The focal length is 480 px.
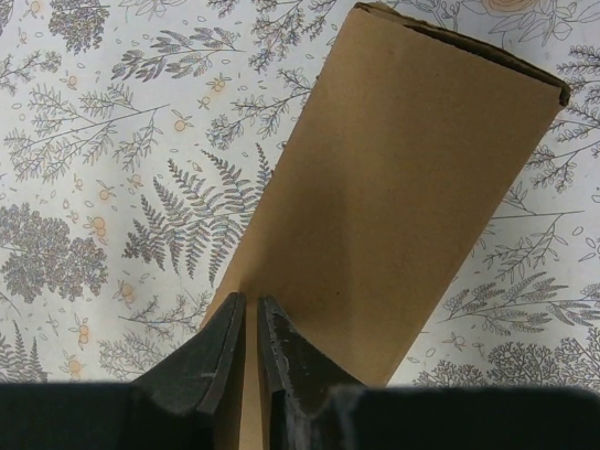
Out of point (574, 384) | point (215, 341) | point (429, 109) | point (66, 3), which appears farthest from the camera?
point (66, 3)

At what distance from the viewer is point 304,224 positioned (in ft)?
0.487

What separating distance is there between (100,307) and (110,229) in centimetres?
6.7

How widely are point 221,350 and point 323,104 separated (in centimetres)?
8.0

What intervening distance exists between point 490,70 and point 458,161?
2.4cm

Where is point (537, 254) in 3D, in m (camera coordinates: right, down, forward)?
(0.141, 0.018, 0.298)

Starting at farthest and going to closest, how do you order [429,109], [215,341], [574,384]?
[574,384], [429,109], [215,341]

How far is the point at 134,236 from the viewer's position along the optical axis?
373 millimetres

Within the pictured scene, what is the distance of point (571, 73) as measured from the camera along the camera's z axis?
0.287 metres

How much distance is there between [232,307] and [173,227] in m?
0.252

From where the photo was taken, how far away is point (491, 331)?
0.308 meters

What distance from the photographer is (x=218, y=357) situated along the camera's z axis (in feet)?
0.294

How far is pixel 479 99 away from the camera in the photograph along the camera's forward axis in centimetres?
12.9

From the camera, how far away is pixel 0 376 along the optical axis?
42.5cm

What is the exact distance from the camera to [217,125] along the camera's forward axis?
0.346 m

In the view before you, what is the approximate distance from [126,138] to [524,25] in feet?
0.919

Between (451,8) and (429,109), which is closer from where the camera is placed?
(429,109)

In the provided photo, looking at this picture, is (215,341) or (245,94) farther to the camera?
(245,94)

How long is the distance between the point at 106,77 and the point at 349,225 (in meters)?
0.301

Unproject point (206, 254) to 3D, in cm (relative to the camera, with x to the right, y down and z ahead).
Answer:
(-7.1, 2.2, 35.6)

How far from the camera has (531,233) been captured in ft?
0.978

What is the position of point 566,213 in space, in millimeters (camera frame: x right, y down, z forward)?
(154, -6, 293)

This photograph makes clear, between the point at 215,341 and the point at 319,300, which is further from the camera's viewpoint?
the point at 319,300
